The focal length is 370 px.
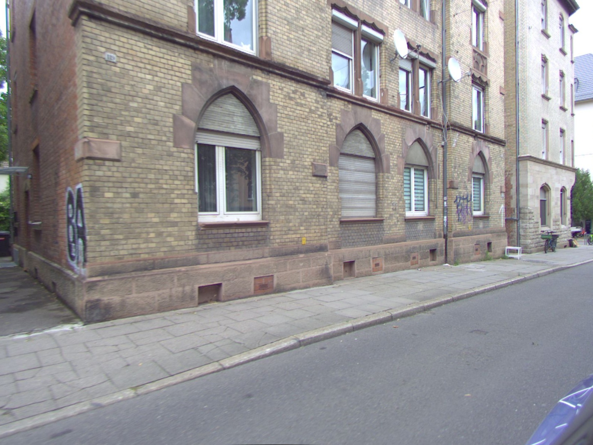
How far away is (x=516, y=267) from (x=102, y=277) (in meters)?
12.1

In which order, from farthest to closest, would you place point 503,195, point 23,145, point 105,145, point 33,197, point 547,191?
1. point 547,191
2. point 503,195
3. point 23,145
4. point 33,197
5. point 105,145

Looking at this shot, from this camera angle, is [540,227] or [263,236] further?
[540,227]

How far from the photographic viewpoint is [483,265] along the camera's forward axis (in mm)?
12698

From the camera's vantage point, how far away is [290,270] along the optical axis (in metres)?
7.83

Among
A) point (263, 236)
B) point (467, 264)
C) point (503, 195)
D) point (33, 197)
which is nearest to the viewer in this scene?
point (263, 236)

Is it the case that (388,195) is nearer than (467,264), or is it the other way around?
(388,195)

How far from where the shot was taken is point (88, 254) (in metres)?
5.23

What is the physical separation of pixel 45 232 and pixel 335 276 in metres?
6.88

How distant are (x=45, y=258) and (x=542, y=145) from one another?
74.3ft

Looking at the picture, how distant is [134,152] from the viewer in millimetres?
5681

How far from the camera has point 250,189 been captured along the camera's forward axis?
8125mm

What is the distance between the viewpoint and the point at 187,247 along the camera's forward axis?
630 cm

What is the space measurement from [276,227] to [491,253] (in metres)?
11.1

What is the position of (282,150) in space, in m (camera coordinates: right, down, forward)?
(-0.30, -1.47, 7.79)

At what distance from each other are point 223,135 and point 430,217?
27.1ft

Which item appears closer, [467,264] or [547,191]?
[467,264]

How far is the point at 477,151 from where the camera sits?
47.9 ft

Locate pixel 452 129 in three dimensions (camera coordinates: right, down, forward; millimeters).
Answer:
(5437, -3117, 13187)

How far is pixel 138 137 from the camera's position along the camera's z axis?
224 inches

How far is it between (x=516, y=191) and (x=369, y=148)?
41.3 ft

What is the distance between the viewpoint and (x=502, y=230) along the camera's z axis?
16.4m

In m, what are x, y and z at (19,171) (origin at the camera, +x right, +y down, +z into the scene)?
(-8.35, -1.48, 10.62)
